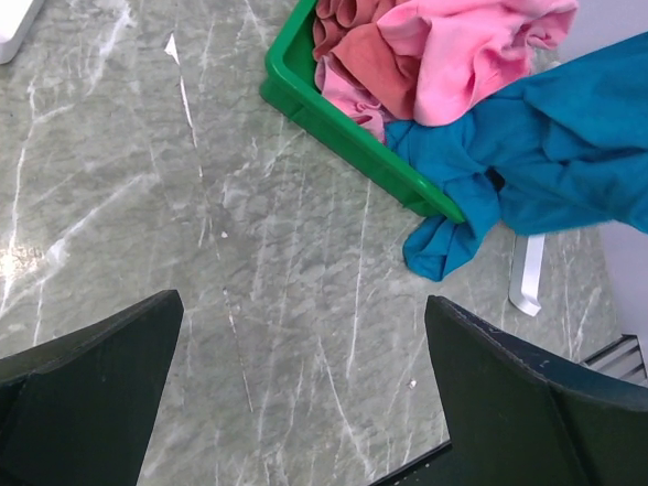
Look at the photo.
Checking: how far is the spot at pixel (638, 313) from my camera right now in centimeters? 66.3 cm
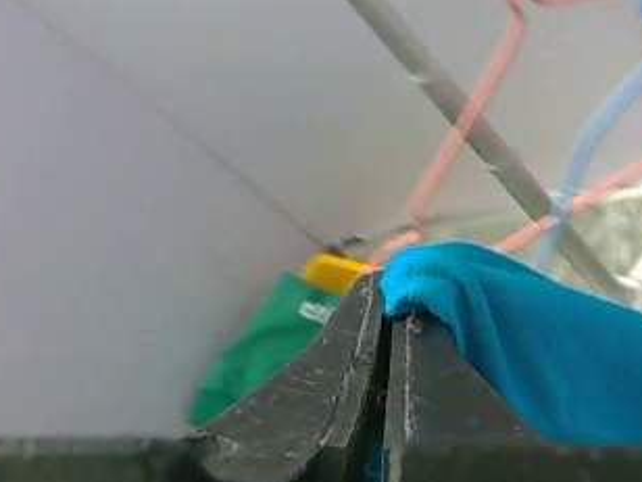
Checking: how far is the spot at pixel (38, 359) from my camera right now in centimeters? 92.5 cm
